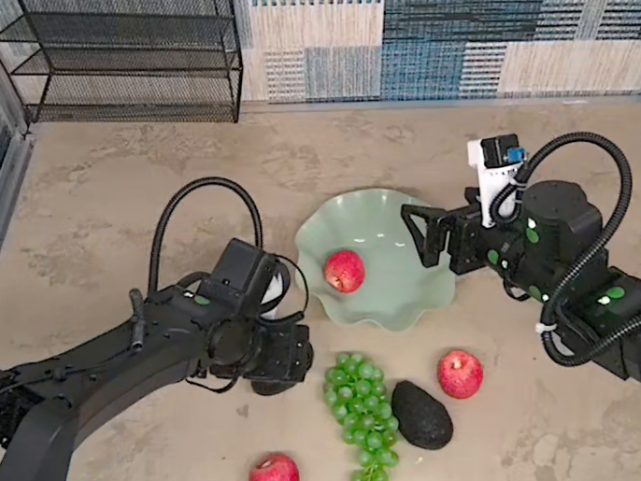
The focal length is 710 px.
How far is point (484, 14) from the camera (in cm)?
114.4
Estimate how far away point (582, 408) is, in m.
0.89
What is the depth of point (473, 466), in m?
0.85
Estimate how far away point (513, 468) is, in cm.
85.4
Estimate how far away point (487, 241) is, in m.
0.73
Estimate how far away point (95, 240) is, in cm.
106.8
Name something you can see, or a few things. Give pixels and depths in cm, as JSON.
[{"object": "green grape bunch", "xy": [357, 395], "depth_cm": 86.8}, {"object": "black wire shelf rack", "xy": [94, 16], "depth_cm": 112.5}]
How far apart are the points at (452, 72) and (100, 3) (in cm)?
59.3
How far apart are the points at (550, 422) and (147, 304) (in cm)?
54.0
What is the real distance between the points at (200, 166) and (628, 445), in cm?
73.6
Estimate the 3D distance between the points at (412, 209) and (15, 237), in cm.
63.8
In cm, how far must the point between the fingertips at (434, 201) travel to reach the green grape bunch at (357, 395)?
25.8
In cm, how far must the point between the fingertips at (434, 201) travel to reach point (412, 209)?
6.1
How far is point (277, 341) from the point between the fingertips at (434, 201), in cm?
24.4
